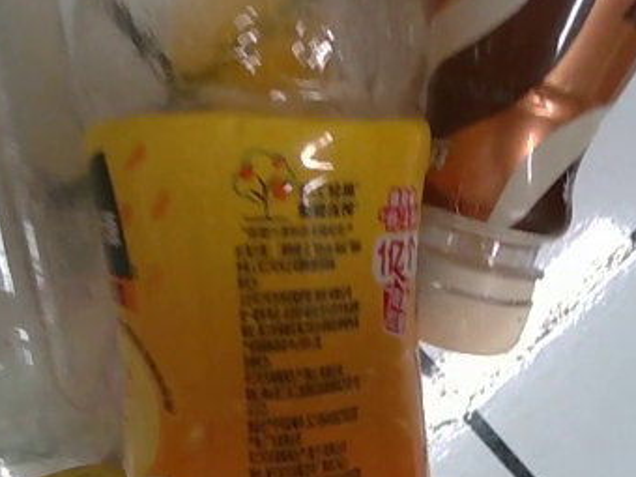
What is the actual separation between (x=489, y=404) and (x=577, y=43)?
0.094 meters

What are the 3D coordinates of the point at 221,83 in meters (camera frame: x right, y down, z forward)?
(-0.015, -0.024, 0.117)

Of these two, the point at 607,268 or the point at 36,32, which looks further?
the point at 607,268

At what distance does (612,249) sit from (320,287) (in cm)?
10.3

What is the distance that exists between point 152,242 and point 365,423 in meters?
0.045

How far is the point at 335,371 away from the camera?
0.118m

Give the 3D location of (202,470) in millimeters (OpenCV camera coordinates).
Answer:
(-18, 37, 120)

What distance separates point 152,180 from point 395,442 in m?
0.058

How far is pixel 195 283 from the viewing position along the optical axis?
0.380ft

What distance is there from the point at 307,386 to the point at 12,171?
0.056m

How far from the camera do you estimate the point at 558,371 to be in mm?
186

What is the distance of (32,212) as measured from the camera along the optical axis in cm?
11.9

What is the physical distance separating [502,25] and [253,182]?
0.060 metres

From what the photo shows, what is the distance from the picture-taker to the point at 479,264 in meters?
0.148

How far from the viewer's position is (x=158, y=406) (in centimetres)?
12.3

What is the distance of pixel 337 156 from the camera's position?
0.373ft

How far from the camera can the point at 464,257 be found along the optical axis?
14.7 cm

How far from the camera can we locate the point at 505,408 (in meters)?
0.185

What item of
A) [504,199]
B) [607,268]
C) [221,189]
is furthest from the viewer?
[607,268]

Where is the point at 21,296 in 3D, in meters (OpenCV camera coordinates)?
(-0.044, 0.009, 0.114)

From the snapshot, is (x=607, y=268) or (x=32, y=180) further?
(x=607, y=268)

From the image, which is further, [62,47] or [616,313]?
[616,313]

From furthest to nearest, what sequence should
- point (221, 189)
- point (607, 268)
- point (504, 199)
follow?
point (607, 268)
point (504, 199)
point (221, 189)
